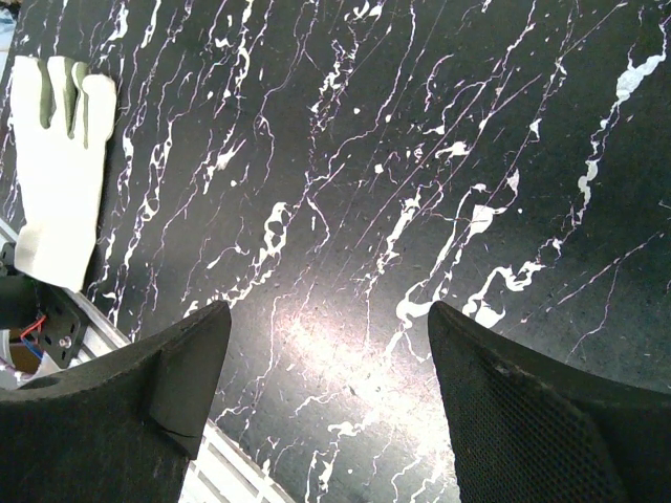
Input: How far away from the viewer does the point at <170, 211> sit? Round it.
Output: Around 40 cm
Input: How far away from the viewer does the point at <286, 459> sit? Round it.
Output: Around 32 cm
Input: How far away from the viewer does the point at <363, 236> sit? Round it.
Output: Around 30 cm
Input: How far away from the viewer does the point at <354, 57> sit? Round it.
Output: Around 31 cm
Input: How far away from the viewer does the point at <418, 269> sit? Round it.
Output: Around 28 cm
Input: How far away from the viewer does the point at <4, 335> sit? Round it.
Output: Around 54 cm
